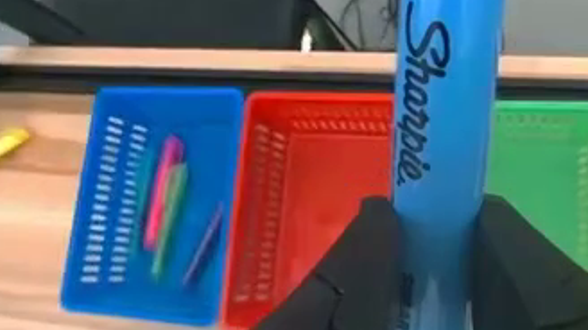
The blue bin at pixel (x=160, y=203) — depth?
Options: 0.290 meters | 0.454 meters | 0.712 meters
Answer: 0.454 meters
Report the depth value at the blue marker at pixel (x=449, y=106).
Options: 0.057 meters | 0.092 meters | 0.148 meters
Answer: 0.092 meters
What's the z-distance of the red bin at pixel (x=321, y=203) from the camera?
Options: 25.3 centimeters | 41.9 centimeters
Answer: 41.9 centimeters
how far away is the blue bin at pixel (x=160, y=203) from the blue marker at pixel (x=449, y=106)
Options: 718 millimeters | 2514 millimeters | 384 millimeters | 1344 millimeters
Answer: 384 millimeters
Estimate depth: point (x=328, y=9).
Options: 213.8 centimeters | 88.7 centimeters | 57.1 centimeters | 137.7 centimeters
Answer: 137.7 centimeters
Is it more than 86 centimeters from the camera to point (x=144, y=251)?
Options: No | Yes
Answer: No
